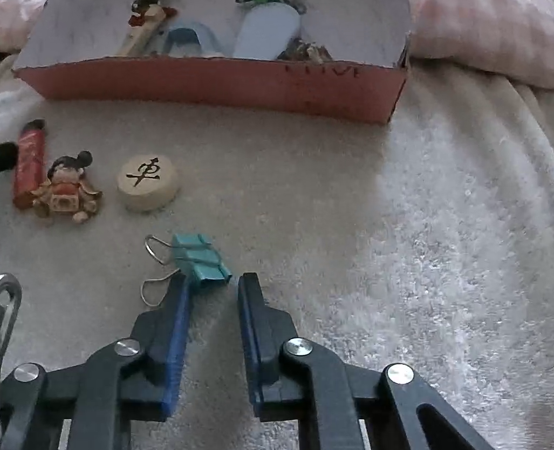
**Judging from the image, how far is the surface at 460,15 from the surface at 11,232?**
35.3 cm

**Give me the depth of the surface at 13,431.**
4.1 cm

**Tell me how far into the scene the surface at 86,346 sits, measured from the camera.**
11.3 cm

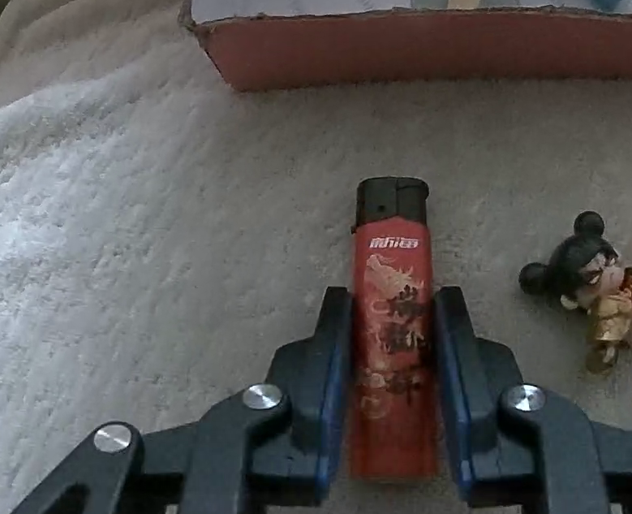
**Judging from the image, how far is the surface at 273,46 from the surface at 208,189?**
5.0 cm

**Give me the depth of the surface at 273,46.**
14.3 cm

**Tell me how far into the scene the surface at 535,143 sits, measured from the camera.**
15.1 cm

